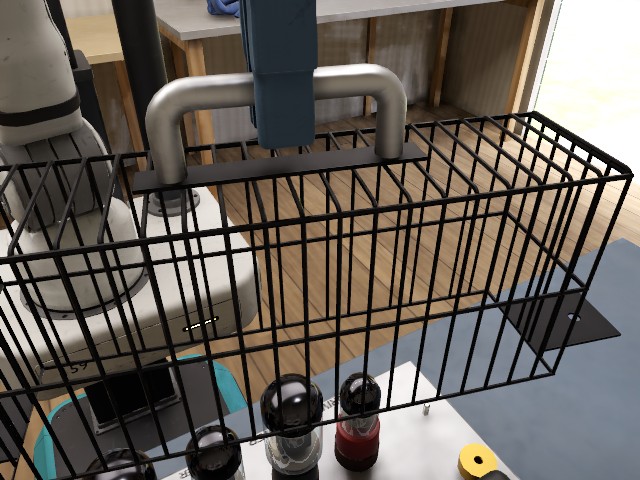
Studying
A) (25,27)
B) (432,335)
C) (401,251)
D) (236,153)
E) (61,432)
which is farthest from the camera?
(236,153)

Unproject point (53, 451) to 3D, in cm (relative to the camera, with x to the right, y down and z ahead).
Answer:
(-53.3, 42.3, 99.5)

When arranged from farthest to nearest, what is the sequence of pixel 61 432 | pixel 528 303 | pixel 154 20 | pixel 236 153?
pixel 236 153 > pixel 61 432 > pixel 154 20 > pixel 528 303

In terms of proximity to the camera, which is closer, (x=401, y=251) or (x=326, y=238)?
(x=326, y=238)

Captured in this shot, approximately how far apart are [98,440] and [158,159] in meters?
1.016

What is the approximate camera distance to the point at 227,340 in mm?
1596

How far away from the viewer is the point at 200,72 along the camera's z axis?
1786 millimetres

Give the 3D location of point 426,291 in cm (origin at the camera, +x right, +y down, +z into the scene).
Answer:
(38.4, 18.6, 179.1)

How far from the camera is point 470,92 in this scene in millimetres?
3161

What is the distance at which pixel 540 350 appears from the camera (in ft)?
0.849

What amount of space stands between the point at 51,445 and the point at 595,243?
2002 millimetres

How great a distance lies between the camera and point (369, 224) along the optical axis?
2147mm

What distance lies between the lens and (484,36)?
2940 mm

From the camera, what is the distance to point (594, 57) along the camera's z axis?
4.271 metres

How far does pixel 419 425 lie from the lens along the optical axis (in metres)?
0.415

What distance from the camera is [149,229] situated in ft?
2.491

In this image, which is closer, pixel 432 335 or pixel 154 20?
pixel 432 335

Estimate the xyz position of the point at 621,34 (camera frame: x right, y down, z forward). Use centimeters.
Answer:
(300.3, -204.7, 495.1)

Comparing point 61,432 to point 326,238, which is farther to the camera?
point 61,432

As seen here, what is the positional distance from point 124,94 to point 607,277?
7.203 feet

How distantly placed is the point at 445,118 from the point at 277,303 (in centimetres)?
195.3

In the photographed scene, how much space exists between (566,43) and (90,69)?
5.025 meters

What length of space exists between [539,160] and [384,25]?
118.7 cm
